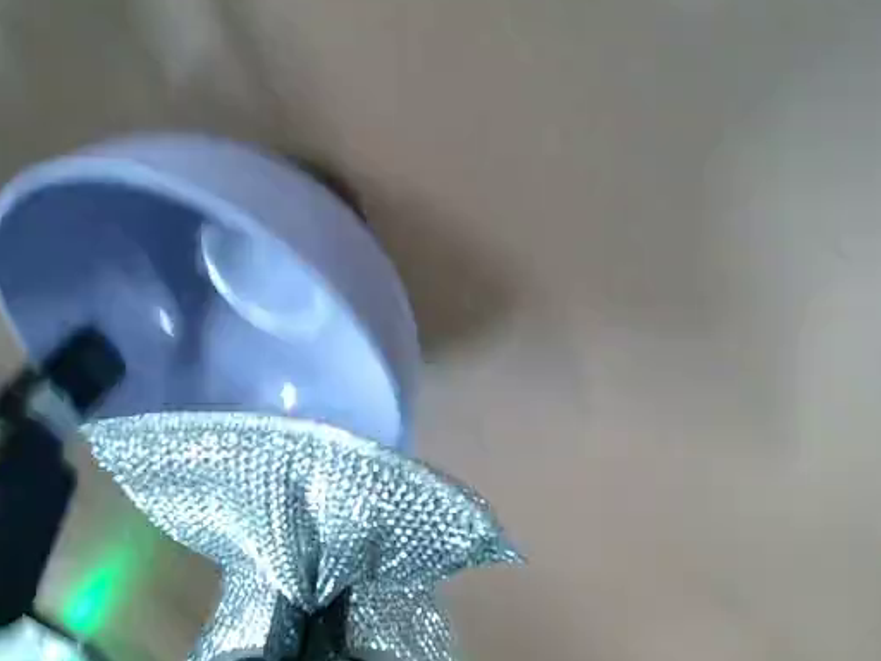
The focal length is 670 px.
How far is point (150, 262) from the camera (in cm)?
22.1
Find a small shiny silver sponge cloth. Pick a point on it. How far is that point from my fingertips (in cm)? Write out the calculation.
Where the fingertips would meet: at (318, 611), depth ≈ 15.6 cm
Small shiny silver sponge cloth: at (308, 512), depth ≈ 13.0 cm
Ahead = object depth - fingertip depth = 13.0 - 15.6 = -2.6 cm
Right of the fingertips ≈ 0.0 cm
Down from the fingertips ≈ -2.9 cm
Distance = √(ahead² + right² + down²) = √((-2.6)² + 0.0² + (-2.9)²) = 3.9 cm
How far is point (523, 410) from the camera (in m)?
0.24
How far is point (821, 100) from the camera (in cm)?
14.1
